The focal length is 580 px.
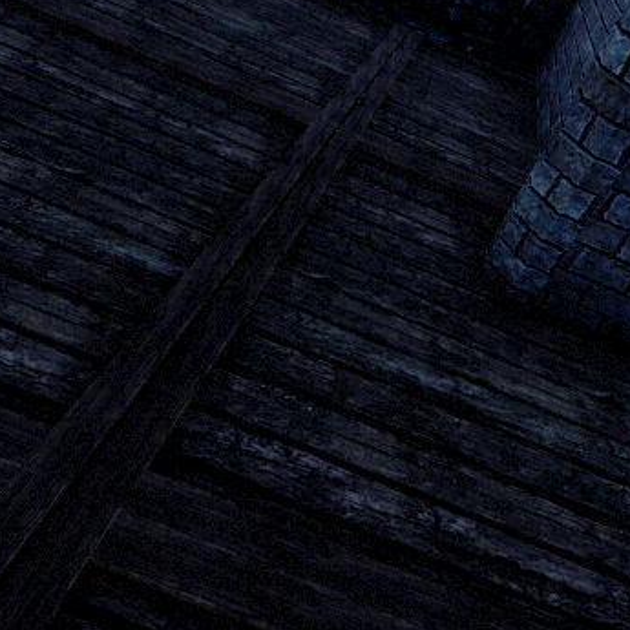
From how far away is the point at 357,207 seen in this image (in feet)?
11.9

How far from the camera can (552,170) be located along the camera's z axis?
2.90m

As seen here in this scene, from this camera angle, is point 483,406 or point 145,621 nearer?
point 145,621

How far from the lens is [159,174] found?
3310 millimetres

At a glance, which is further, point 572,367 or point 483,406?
point 572,367

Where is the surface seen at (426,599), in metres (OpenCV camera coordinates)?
(0.39, 0.94, 2.10)

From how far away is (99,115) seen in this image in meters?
3.54

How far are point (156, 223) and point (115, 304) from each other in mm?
567

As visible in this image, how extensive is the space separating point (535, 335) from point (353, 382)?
47.6 inches

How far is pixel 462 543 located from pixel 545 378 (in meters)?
1.08

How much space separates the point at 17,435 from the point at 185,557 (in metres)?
0.68

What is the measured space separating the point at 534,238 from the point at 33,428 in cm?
245

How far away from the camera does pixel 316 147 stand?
3.89 metres

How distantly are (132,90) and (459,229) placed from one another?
2315 mm

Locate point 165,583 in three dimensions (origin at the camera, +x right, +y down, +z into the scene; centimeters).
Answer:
(-42, 77, 197)

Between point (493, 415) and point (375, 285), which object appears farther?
point (375, 285)

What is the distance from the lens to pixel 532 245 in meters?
3.13

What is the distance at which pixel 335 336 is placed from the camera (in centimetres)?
284

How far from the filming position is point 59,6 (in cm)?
429

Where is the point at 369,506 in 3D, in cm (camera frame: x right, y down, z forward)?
(22, 70, 231)

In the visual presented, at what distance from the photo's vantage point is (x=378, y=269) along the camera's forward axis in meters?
3.26

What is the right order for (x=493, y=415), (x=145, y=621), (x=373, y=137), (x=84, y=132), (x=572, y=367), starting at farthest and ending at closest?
(x=373, y=137)
(x=84, y=132)
(x=572, y=367)
(x=493, y=415)
(x=145, y=621)

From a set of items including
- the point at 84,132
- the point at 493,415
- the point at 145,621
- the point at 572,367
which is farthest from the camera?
the point at 84,132
